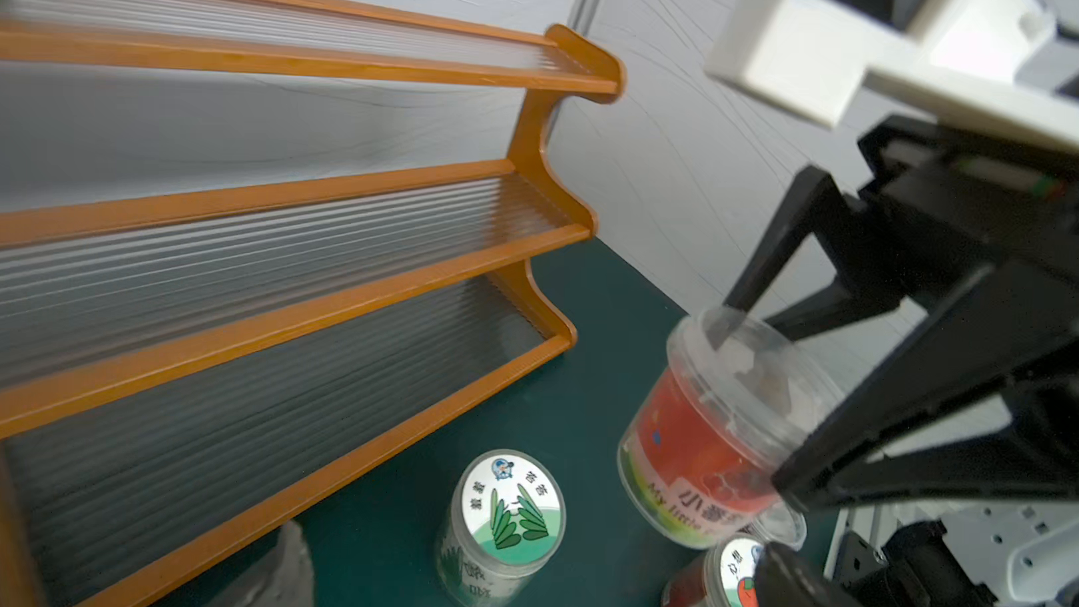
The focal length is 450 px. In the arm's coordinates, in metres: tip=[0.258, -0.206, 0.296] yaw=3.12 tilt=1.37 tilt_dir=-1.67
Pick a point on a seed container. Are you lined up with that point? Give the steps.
Seed container: at (699, 452)
Where the gripper would land if lowered vertically: below the image
Error right in the image ≈ 0.059 m
Error up in the image ≈ 0.043 m
Image right, in the arm's axes = (cos(yaw), sin(yaw)) = (cos(3.12), sin(3.12)) = (-1.000, 0.022)
Image up, in the arm's axes = (-sin(yaw), cos(yaw)) = (-0.022, -1.000)
Move = error right × image right + error up × image up = 0.059 × (-1.000, 0.022) + 0.043 × (-0.022, -1.000) = (-0.060, -0.042) m
Goal = tip + move = (0.258, -0.206) + (-0.060, -0.042) = (0.198, -0.248) m
Distance to move = √((-0.060)² + (-0.042)²) = 0.073 m
Lined up (within 0.02 m)? 0.073 ≥ 0.02, so no
